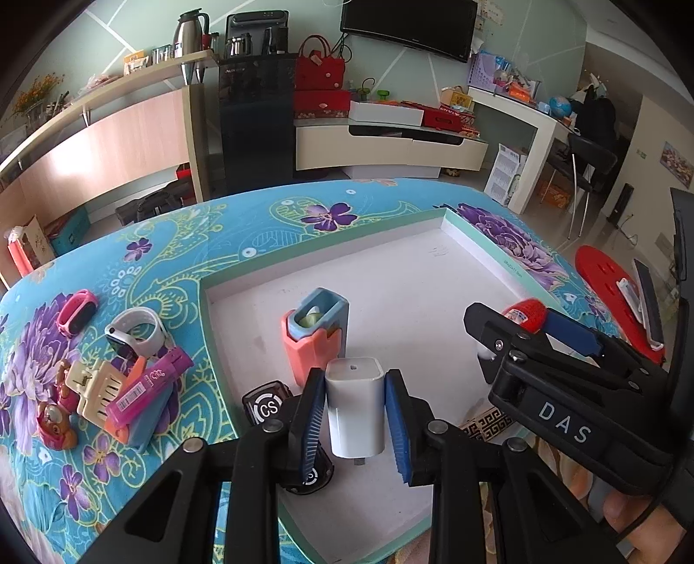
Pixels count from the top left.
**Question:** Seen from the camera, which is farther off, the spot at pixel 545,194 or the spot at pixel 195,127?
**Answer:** The spot at pixel 545,194

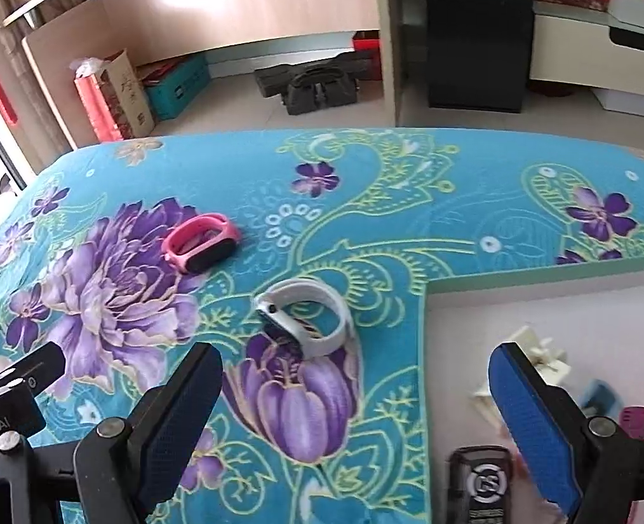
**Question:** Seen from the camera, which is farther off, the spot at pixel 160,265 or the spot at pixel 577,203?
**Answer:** The spot at pixel 160,265

